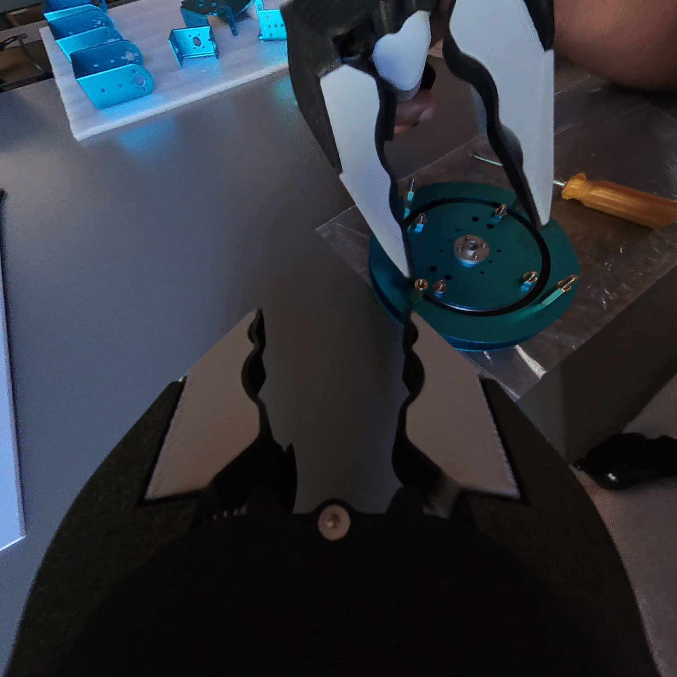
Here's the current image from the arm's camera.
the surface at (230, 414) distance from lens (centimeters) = 7.8
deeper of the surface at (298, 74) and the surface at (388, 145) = surface at (388, 145)
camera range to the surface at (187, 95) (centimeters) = 29.5
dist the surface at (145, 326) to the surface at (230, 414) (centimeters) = 15.4
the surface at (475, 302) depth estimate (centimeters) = 15.5
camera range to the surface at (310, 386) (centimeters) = 16.9
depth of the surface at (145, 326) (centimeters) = 19.1
